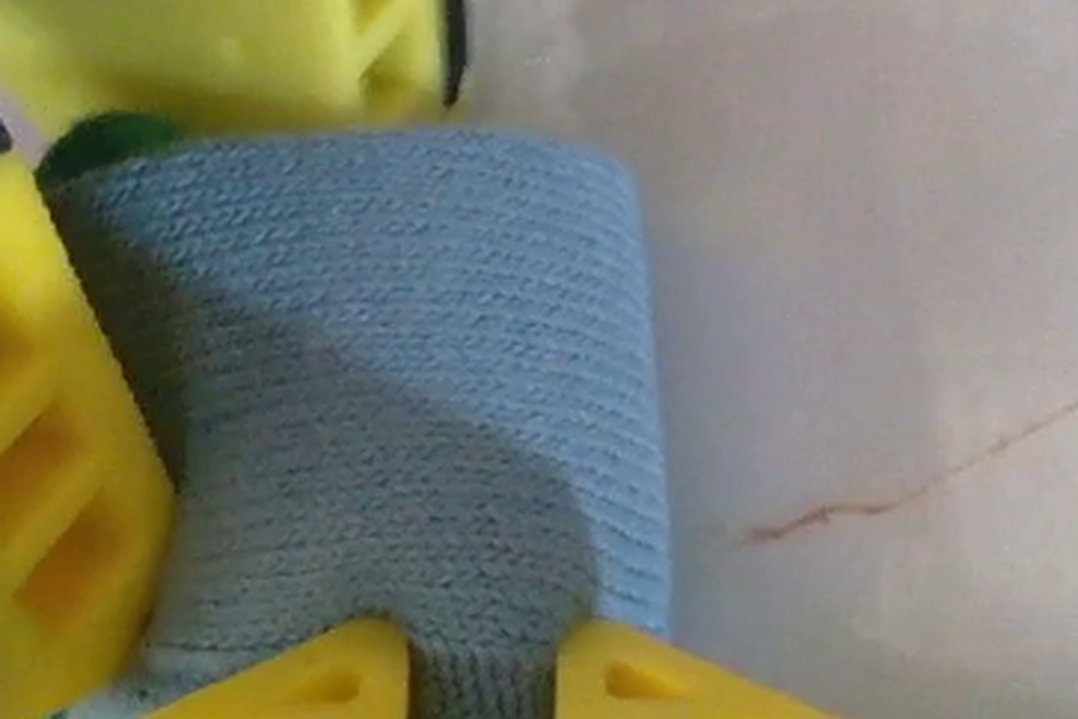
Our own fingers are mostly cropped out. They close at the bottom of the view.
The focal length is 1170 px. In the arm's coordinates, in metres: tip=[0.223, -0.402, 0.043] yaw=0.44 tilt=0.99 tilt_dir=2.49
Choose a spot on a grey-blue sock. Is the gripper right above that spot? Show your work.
Grey-blue sock: at (411, 349)
Going straight down, the gripper lands at: (647, 693)
Error right in the image ≈ 0.002 m
Error up in the image ≈ 0.025 m
Image right, in the arm's axes = (cos(yaw), sin(yaw)) = (cos(0.44), sin(0.44)) = (0.905, 0.426)
Image up, in the arm's axes = (-sin(yaw), cos(yaw)) = (-0.426, 0.905)
Move = error right × image right + error up × image up = 0.002 × (0.905, 0.426) + 0.025 × (-0.426, 0.905) = (-0.009, 0.023) m
New position = tip + move = (0.223, -0.402) + (-0.009, 0.023) = (0.214, -0.379) m
Distance to move = √((-0.009)² + 0.023²) = 0.025 m
Lined up (within 0.02 m)? 0.025 ≥ 0.02, so no
